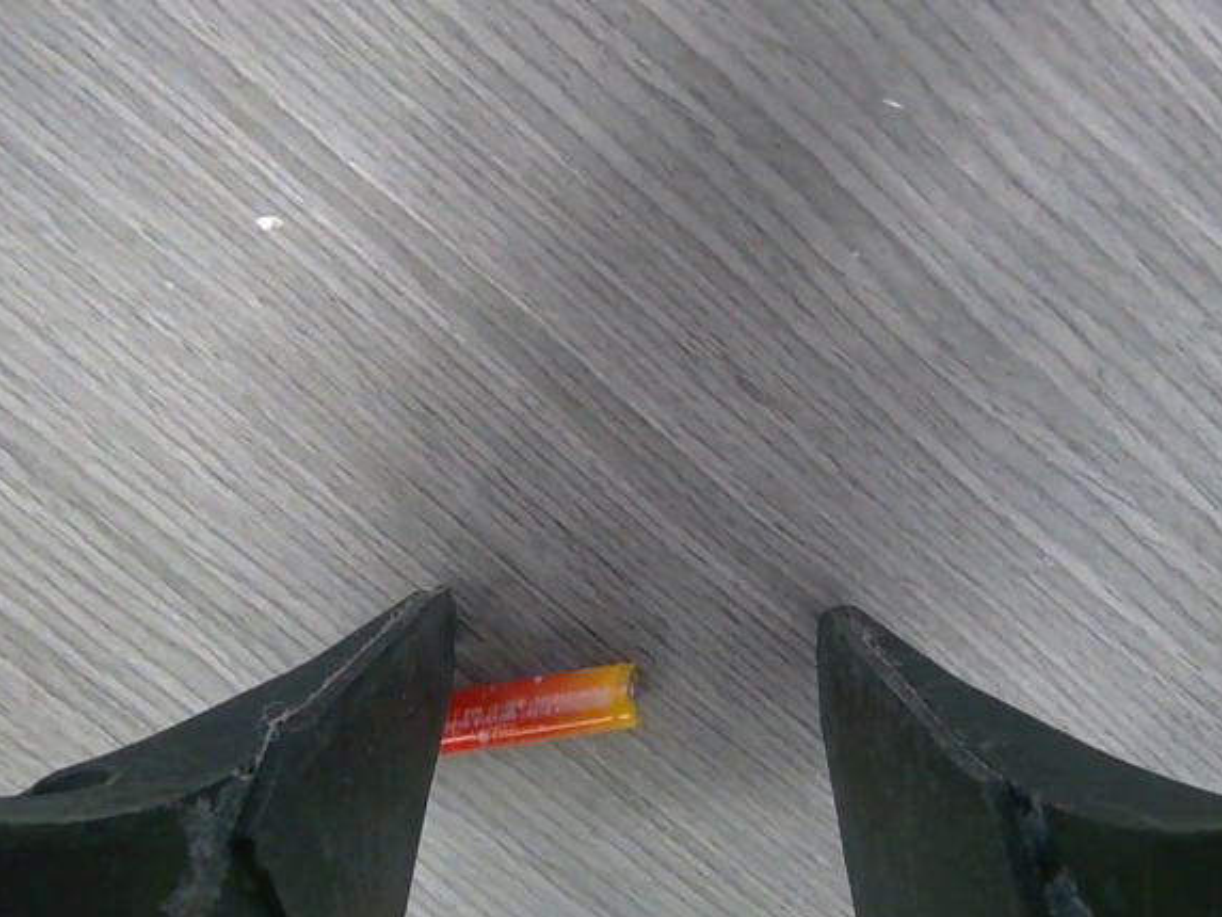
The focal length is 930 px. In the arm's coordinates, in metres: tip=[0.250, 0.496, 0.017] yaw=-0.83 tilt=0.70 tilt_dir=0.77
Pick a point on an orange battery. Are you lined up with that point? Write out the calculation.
Orange battery: at (559, 704)
Where the gripper would land if lowered vertically: (631, 614)
Gap right in the picture: about -0.011 m
Gap up in the picture: about -0.014 m
Picture right, in the arm's axes = (cos(yaw), sin(yaw)) = (cos(-0.83), sin(-0.83)) = (0.675, -0.738)
Picture up, in the arm's axes = (-sin(yaw), cos(yaw)) = (0.738, 0.675)
Move = gap right * picture right + gap up * picture up = -0.011 * (0.675, -0.738) + (-0.014) * (0.738, 0.675) = (-0.018, -0.001) m
Goal = tip + move = (0.250, 0.496) + (-0.018, -0.001) = (0.232, 0.495) m
Length of the move = sqrt((-0.018)^2 + (-0.001)^2) = 0.018 m
Lined up (within 0.02 m)? 0.018 < 0.02, so yes
